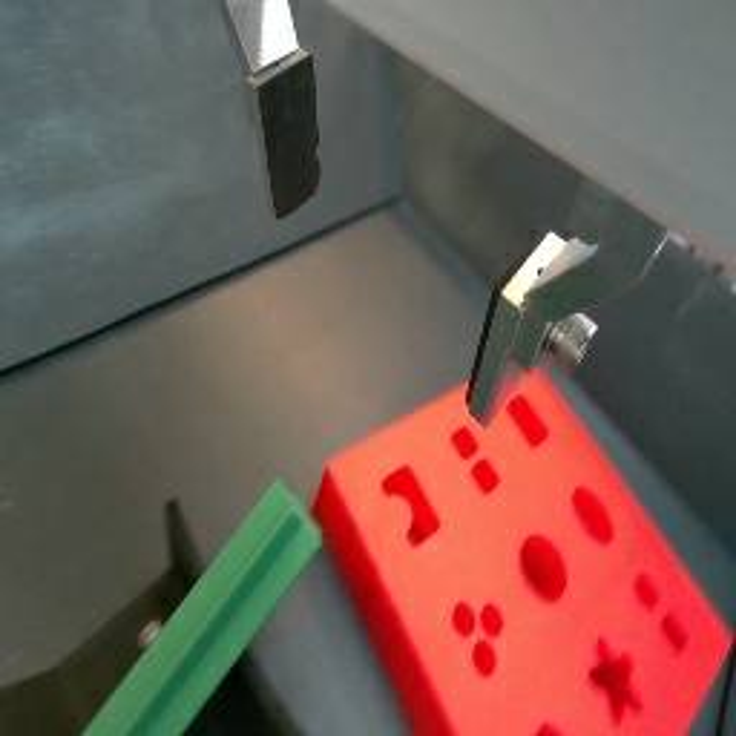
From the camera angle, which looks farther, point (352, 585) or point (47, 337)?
point (47, 337)

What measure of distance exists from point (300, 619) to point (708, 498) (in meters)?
0.42

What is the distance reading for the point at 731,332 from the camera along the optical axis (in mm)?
412

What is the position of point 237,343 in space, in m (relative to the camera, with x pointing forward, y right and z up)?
(0.405, -0.110, 0.016)

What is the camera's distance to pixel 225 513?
32.7cm

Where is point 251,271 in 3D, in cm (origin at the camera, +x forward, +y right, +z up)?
(45.4, -10.9, 7.3)

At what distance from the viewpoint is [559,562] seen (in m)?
0.33

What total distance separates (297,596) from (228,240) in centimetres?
26.0

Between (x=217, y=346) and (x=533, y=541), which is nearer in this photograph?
(x=533, y=541)

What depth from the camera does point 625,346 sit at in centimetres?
46.7

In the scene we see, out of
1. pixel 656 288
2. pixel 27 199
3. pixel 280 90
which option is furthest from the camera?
pixel 656 288

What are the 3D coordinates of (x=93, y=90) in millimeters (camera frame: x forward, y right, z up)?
(360, -216, 169)

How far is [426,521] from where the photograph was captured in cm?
32.5

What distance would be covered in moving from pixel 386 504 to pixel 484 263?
315mm

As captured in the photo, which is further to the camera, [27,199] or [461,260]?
[461,260]

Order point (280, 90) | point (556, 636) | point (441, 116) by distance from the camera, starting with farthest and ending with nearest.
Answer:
point (441, 116) → point (556, 636) → point (280, 90)

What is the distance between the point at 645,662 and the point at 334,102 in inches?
19.36

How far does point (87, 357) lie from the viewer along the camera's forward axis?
356 mm

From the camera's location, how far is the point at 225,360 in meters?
0.39

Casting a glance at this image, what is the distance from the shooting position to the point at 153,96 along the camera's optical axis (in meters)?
0.39

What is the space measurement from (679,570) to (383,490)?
0.805ft

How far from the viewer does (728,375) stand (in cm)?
41.8

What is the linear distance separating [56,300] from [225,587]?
0.24m
